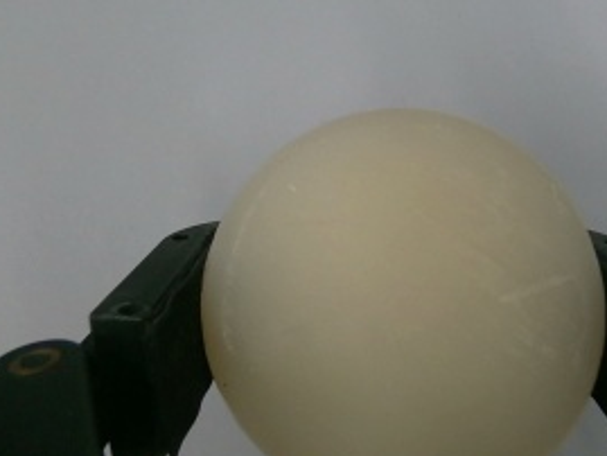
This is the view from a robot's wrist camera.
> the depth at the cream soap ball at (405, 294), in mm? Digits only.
69
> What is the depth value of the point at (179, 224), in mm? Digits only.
130
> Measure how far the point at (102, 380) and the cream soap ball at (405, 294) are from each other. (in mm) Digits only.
43
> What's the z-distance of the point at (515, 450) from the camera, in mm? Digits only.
69
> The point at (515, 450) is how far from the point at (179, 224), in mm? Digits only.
93
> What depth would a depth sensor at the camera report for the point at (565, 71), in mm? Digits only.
127
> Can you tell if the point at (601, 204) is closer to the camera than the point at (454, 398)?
Nope
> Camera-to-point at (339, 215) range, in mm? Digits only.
72
